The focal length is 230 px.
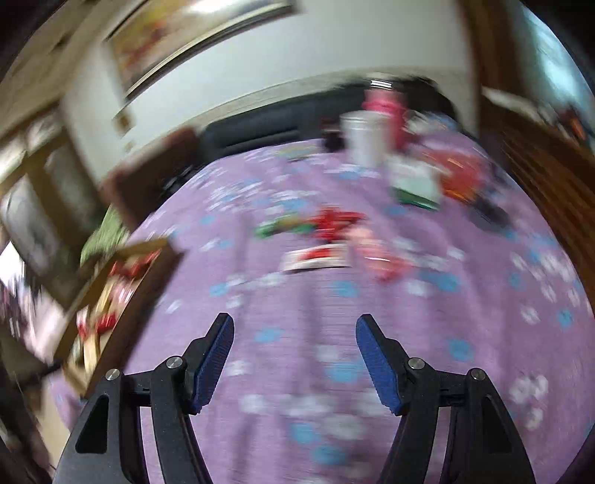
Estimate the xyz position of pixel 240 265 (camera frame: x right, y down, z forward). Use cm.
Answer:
(-7.1, 1.1, 29.8)

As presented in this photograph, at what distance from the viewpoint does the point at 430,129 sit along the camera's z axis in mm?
850

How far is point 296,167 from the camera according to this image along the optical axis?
49.4 centimetres

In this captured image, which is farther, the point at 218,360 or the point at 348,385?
the point at 348,385

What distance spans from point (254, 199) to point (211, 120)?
1.72 metres

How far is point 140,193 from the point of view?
122.6cm

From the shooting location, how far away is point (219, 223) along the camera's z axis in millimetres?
392

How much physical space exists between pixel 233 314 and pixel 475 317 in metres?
0.25

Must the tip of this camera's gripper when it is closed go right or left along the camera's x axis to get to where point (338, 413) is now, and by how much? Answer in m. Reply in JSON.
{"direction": "right", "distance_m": 0.033}

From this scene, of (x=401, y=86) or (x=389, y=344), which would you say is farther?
(x=401, y=86)

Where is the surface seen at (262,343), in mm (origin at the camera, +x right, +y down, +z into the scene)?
(-30, 82, 206)

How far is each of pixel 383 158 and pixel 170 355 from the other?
46.8 centimetres

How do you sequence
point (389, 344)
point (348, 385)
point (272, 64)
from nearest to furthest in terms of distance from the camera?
point (389, 344) → point (348, 385) → point (272, 64)

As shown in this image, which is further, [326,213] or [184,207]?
[184,207]

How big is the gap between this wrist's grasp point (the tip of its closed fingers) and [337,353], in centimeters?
7.7

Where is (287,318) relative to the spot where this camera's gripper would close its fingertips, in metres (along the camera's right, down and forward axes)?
(-0.008, 0.025, 0.090)

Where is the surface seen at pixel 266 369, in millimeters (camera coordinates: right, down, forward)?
(-25, 100, 184)

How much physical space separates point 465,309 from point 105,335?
0.48m

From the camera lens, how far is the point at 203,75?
4.369ft

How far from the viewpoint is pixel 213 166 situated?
2.398 feet

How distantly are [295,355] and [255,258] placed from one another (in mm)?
150

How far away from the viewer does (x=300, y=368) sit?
17.8cm

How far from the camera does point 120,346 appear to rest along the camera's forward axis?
0.23 m

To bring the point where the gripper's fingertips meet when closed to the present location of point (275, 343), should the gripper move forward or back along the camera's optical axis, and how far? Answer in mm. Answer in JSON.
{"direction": "forward", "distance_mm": 73}

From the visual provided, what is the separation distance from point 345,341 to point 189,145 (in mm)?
1939

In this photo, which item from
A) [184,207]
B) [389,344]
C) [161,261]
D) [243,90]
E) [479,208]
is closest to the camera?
[389,344]

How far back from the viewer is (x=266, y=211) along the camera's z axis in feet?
1.23
